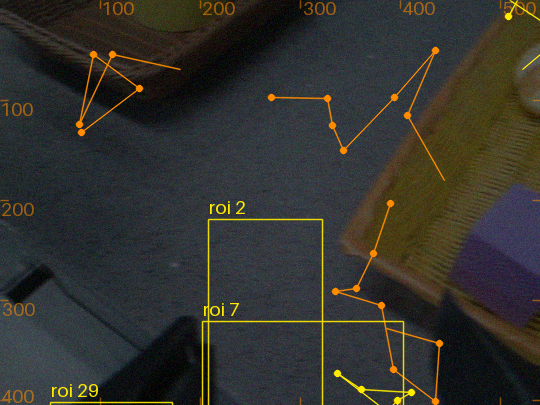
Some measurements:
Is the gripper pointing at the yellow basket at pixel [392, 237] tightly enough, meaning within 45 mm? No.
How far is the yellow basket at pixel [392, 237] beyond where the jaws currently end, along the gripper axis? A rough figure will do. About 220 mm.
